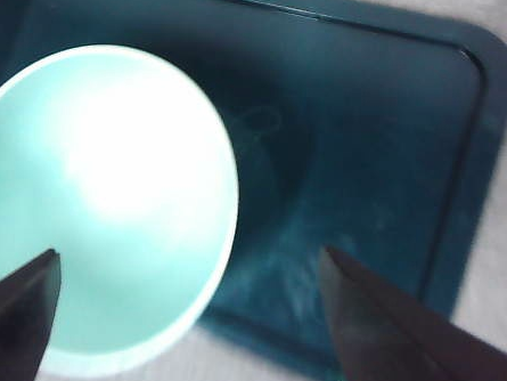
Swinging the camera right or left: which one points it more at the black tray located at x=365, y=111?
a) right
b) left

a)

Would lifting the black tray located at x=365, y=111 straight up in the picture leave it on the right side of the image?
a) yes
b) no

a)

